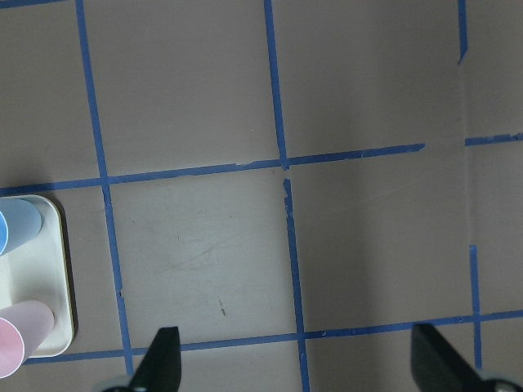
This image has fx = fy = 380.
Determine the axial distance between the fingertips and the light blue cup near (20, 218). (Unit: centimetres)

29.5 centimetres.

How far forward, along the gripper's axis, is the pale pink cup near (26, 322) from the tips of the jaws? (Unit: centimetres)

28.1 centimetres.

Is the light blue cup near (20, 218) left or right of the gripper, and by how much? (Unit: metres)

0.308 metres left.

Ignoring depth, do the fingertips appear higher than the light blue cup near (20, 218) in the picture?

No.

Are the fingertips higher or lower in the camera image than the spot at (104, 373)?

Higher.

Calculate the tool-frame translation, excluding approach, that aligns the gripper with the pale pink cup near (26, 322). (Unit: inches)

11.9 inches left, 5.0 inches down.

